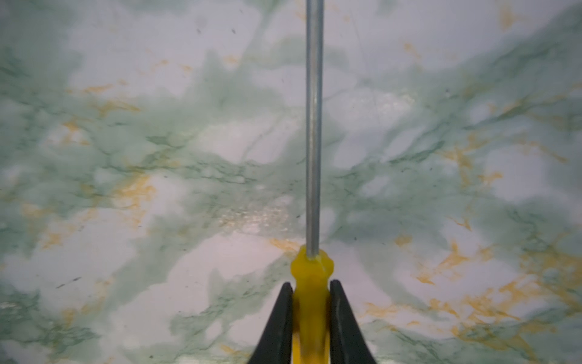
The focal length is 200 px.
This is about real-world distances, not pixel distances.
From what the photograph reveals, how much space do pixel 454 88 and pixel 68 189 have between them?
239 mm

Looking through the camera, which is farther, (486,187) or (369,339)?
(369,339)

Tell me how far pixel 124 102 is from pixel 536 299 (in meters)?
0.272

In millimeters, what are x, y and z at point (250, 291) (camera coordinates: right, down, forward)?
(-31, 74, 143)

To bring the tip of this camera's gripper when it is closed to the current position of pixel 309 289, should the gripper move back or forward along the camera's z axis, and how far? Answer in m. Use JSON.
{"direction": "back", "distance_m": 0.017}

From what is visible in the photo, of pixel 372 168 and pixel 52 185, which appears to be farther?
pixel 52 185

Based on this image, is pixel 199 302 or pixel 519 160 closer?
pixel 519 160

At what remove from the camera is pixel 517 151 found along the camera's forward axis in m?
0.106

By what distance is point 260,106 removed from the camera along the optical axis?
111 millimetres

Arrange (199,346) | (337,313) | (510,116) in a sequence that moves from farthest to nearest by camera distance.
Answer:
1. (199,346)
2. (510,116)
3. (337,313)

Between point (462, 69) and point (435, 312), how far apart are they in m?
0.137

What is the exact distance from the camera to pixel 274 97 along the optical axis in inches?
4.31

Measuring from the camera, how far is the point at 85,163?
130mm

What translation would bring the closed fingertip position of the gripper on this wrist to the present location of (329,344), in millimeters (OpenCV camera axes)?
(10, -3, -33)

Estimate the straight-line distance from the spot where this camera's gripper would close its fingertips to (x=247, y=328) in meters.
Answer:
0.086

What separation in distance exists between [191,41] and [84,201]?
4.86 inches

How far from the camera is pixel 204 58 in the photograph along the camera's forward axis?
0.353 feet

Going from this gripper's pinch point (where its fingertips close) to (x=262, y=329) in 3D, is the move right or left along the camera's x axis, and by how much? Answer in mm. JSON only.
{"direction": "left", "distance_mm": 25}

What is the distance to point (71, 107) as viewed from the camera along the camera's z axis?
4.77 inches

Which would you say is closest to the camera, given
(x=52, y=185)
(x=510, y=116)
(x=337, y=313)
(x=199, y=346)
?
(x=337, y=313)

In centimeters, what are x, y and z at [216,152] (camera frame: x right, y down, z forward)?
(-4.6, -1.5, 12.0)

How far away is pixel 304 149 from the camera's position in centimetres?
11.5

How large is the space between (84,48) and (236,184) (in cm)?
10.7

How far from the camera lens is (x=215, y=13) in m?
0.102

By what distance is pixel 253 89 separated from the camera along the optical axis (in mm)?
109

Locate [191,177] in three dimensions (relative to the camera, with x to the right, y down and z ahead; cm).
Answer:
(-6.4, -0.1, 12.6)

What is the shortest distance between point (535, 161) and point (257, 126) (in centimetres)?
14.8
